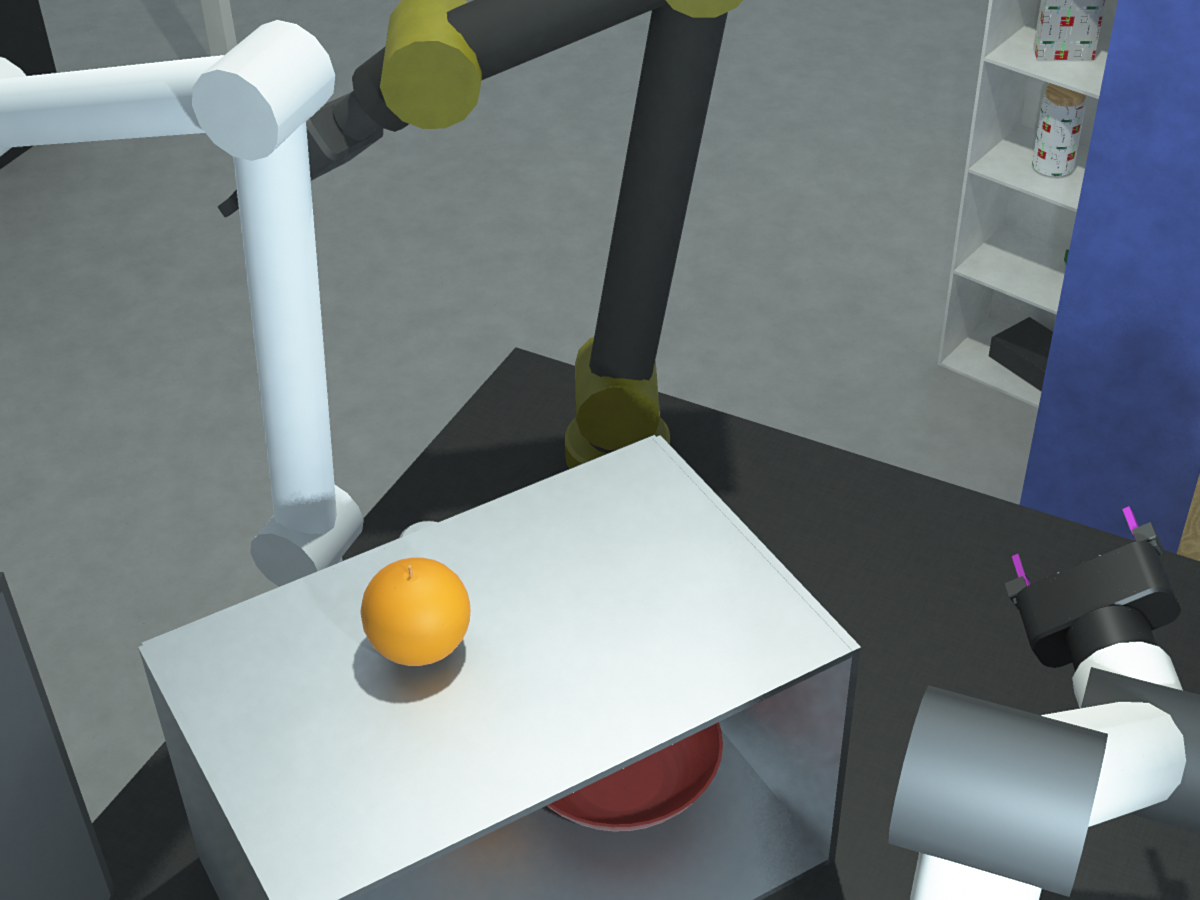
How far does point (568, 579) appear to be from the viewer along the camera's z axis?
1395mm

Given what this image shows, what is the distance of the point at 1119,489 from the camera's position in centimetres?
251.7

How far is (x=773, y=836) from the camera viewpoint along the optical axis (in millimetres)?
1530

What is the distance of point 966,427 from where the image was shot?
307.9 centimetres

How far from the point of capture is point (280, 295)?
1.344 metres

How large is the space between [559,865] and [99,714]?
1324mm

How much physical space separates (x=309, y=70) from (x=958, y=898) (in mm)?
715

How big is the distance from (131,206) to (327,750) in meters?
2.628

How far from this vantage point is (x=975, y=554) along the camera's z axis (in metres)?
1.799

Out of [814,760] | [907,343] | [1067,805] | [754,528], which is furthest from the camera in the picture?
[907,343]

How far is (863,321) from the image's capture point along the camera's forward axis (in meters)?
3.316

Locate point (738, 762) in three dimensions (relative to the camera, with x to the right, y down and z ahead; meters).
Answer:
(0.128, 0.288, 1.592)

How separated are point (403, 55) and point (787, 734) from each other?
2.214ft

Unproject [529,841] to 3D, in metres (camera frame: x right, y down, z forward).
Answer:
(-0.062, 0.347, 1.531)

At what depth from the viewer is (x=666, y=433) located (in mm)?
1899

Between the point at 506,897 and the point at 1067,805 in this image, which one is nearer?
the point at 1067,805

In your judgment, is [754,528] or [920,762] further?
[754,528]

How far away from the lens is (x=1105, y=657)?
125.5cm

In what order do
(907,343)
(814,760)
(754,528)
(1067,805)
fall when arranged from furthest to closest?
(907,343) > (754,528) > (814,760) > (1067,805)

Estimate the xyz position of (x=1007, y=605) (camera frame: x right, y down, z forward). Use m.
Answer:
(0.411, 0.157, 1.744)

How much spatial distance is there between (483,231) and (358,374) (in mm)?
509

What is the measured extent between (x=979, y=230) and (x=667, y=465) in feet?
5.761

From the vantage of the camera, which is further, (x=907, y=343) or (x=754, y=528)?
(x=907, y=343)
